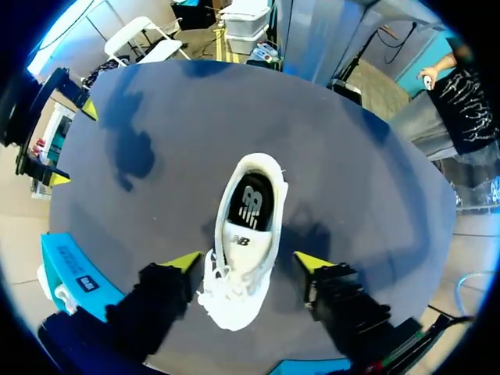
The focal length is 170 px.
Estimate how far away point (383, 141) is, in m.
0.28
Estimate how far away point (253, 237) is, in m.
0.18
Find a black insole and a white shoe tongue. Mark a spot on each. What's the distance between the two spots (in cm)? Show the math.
Black insole: pixel (252, 198), depth ≈ 23.7 cm
White shoe tongue: pixel (245, 245), depth ≈ 17.9 cm
Offset across the image ≈ 5.1 cm
Depth offset = 23.7 − 17.9 = 5.8 cm
Straight-line distance = √(offset across the image² + depth offset²) = √(5.1² + 5.8²) = 7.7 cm
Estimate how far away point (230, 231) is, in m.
0.18
